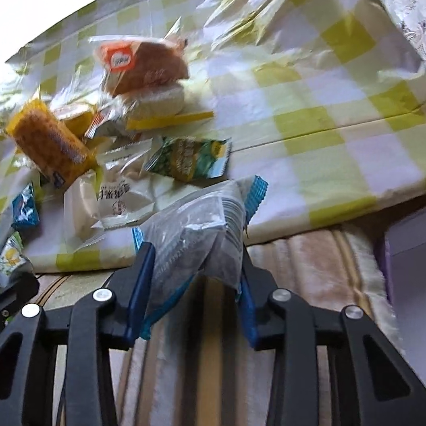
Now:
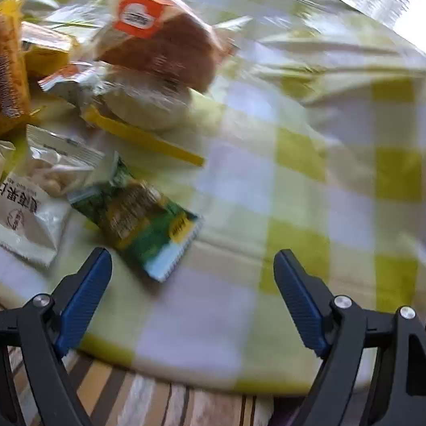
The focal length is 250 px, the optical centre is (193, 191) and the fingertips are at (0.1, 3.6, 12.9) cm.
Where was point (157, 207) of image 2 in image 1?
[197, 143]
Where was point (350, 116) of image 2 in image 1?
[290, 28]
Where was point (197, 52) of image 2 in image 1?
[165, 57]
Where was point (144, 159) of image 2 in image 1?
[178, 132]
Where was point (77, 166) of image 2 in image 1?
[140, 154]
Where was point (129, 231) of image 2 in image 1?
[190, 167]
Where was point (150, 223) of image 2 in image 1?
[199, 154]
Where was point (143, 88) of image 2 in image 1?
[150, 94]
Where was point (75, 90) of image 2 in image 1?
[111, 124]
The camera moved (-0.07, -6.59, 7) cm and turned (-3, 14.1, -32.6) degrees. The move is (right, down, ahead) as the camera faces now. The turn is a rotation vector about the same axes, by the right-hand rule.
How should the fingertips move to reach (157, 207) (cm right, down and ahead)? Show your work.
In image 1: (197, 143)
Lens distortion: small
Corrected for the turn = (197, 143) rotated by (3, -14.1, 32.6) degrees = (168, 122)
Parallax in y = 122 - 207 = -85 px
Pixels from centre = 122 - 191 = -69 px
Depth = (focal length * move down - pixels from centre * move ahead) / parallax = (250 * (-6.59) - (-69) * 7) / (-85) = (-1647.5 - (-483)) / (-85) = -1164.5 / (-85) = 13.7 cm
Right of the camera = (x - centre x) * depth / focal length = (157 - 193) * 13.7 / 250 = -2.0 cm
Down from the camera = (y - centre y) * depth / focal length = (207 - 191) * 13.7 / 250 = 0.9 cm
From the fingertips = (right, down, depth) - fingertips = (-2.0, 0.9, 13.7) - (0.1, 3.6, 12.9) = (-2.1, -2.7, 0.8) cm
Would the fingertips close on that exact spot? no
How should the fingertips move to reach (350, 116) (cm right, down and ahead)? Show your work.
In image 1: (290, 28)
Lens distortion: too large to triangulate
Depth by eye: about 22.1 cm
Right of the camera: about 16.9 cm
Down from the camera: about -8.1 cm
From the fingertips = (right, down, depth) - fingertips = (16.9, -8.1, 22.1) - (0.1, 3.6, 12.9) = (16.8, -11.7, 9.2) cm
Would the fingertips close on that exact spot? no
